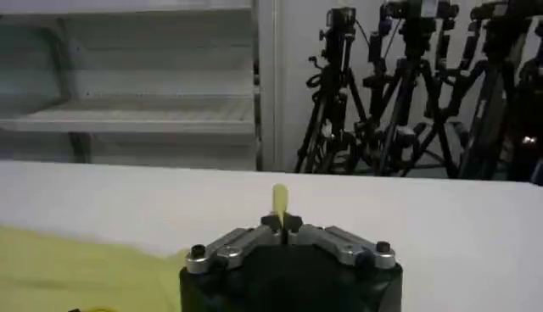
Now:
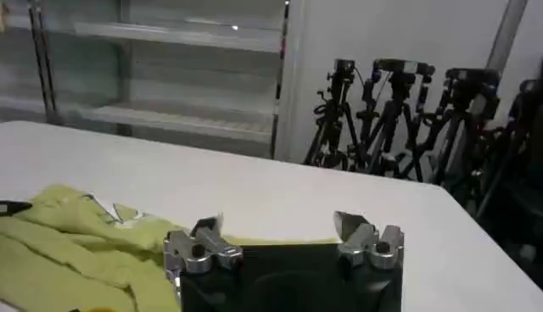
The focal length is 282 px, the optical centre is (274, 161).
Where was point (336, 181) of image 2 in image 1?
[367, 202]
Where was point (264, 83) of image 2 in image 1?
[239, 55]
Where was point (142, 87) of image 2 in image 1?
[88, 80]
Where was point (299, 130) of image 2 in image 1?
[290, 110]
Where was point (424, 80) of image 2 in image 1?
[445, 26]
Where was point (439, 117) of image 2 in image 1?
[463, 73]
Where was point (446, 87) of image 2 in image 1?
[472, 32]
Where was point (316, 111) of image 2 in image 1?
[310, 83]
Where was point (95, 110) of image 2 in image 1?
[24, 117]
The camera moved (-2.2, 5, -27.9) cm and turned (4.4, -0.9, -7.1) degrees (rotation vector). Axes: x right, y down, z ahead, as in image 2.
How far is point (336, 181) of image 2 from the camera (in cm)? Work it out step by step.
In image 1: (367, 202)
Lens distortion: small
With the camera's turn undone = (367, 202) rotated by (-4.4, 0.9, 7.1) degrees = (366, 236)
Parallax in y = 236 − 181 = 55 px
Pixels from centre = 236 − 161 = 75 px
Depth = (focal length × move down − pixels from centre × move ahead) ÷ parallax = (282 × 5 − 75 × (-27.9)) ÷ 55 = (1410 − (-2092.5)) ÷ 55 = 3502.5 ÷ 55 = 63.7 cm
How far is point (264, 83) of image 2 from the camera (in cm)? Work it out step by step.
In image 1: (239, 55)
Lens distortion: small
With the camera's turn undone = (239, 55) rotated by (-4.4, 0.9, 7.1) degrees = (256, 76)
Parallax in x = 256 − 264 = -8 px, too small to triangulate
Depth by eye ≈ 148.8 cm
